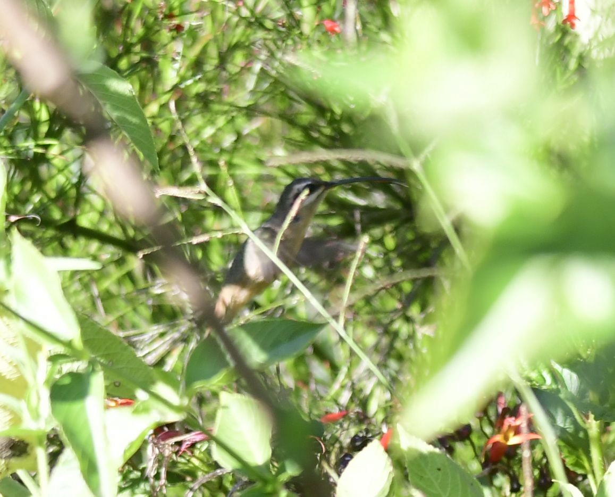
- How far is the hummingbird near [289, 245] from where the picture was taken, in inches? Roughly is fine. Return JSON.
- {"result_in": 21}
